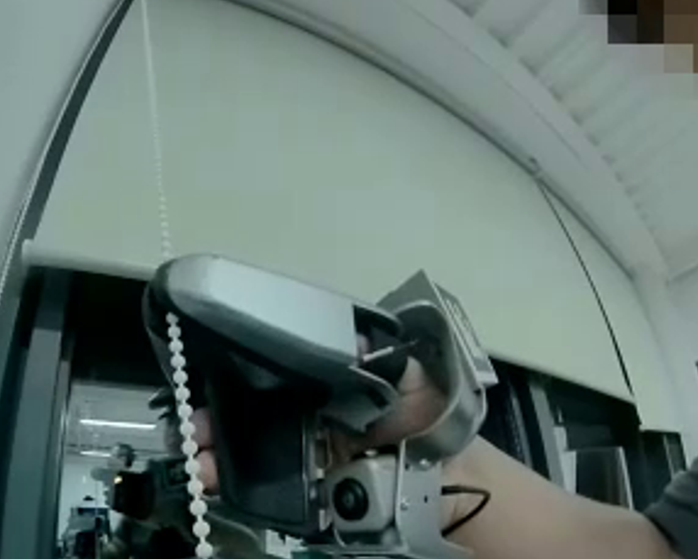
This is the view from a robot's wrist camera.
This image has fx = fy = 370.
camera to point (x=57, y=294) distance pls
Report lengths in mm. About 287 millimetres
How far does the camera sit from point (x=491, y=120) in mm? About 1502 millimetres
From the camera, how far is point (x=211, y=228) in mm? About 382 millimetres
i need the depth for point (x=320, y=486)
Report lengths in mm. About 159 millimetres
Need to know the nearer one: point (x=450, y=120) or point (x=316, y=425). Point (x=316, y=425)
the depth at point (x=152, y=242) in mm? About 323 millimetres
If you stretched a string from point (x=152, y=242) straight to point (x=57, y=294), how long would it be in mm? About 112 millimetres
